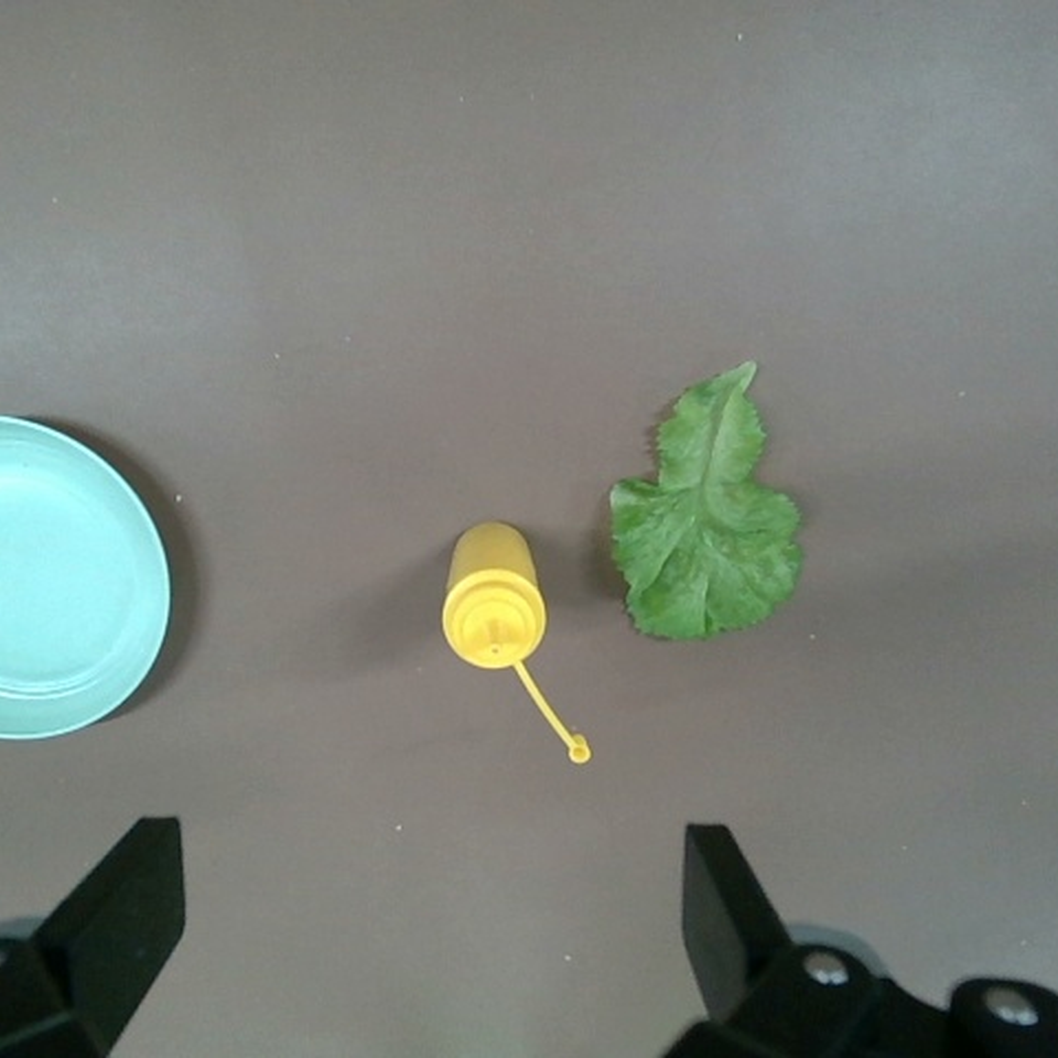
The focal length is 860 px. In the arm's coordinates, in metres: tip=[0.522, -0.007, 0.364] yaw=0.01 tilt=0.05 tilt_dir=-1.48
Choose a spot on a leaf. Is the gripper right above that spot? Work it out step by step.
Leaf: at (704, 549)
Where the gripper would land: (467, 569)
Error right in the image ~ 0.142 m
Error up in the image ~ -0.012 m (measured in the arm's xy plane; from this camera angle, the point appears above the landing spot)
Image right, in the arm's axes = (cos(yaw), sin(yaw)) = (cos(0.01), sin(0.01)) = (1.000, 0.010)
Image up, in the arm's axes = (-sin(yaw), cos(yaw)) = (-0.010, 1.000)
Move = error right * image right + error up * image up = 0.142 * (1.000, 0.010) + (-0.012) * (-0.010, 1.000) = (0.142, -0.011) m
Target = tip + move = (0.522, -0.007) + (0.142, -0.011) = (0.664, -0.018) m
Length of the move = sqrt(0.142**2 + (-0.011)**2) = 0.142 m
Lined up (within 0.02 m)? 0.142 >= 0.02, so no
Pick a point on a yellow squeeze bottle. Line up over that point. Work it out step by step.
Yellow squeeze bottle: at (494, 607)
Where the gripper would land: (467, 569)
Error right in the image ~ 0.013 m
Error up in the image ~ -0.010 m
Image right, in the arm's axes = (cos(yaw), sin(yaw)) = (cos(0.01), sin(0.01)) = (1.000, 0.010)
Image up, in the arm's axes = (-sin(yaw), cos(yaw)) = (-0.010, 1.000)
Move = error right * image right + error up * image up = 0.013 * (1.000, 0.010) + (-0.010) * (-0.010, 1.000) = (0.013, -0.010) m
Target = tip + move = (0.522, -0.007) + (0.013, -0.010) = (0.535, -0.017) m
Length of the move = sqrt(0.013**2 + (-0.010)**2) = 0.016 m
Lined up before the move (within 0.02 m)? 0.016 < 0.02, so yes
